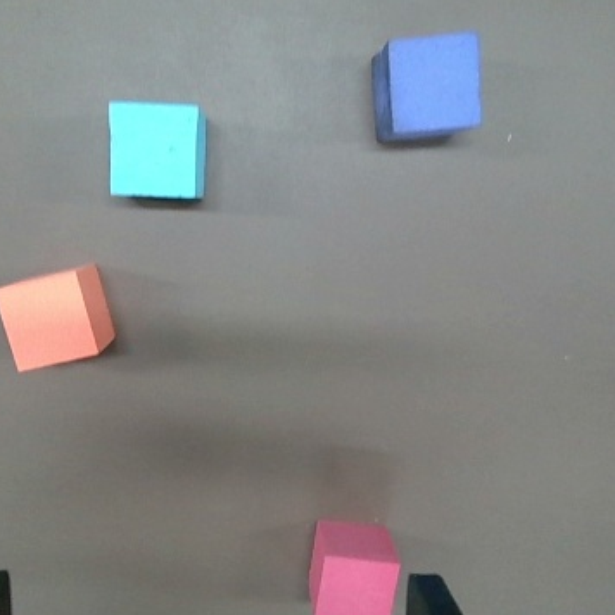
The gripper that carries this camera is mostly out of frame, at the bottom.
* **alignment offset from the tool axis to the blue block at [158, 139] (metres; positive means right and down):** -0.05, -0.17
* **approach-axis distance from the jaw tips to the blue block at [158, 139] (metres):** 0.29
